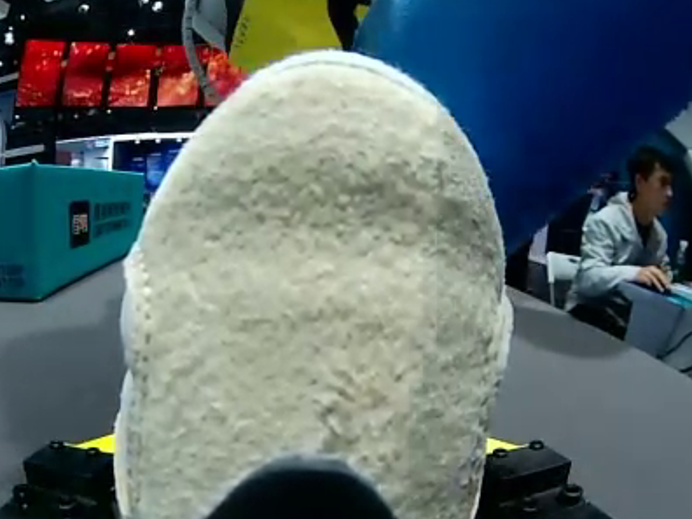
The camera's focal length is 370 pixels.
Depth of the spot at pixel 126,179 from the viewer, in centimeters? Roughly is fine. I'd estimate 51 centimeters.
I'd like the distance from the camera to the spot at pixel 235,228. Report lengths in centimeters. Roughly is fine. Maybe 5 centimeters.
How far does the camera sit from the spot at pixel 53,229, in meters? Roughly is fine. Roughly 0.30 meters from the viewpoint.
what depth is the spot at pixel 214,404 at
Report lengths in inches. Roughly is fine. Looks like 2 inches.
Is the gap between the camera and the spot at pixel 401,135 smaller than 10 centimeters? yes
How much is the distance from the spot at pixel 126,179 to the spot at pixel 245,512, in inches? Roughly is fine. Approximately 24 inches.
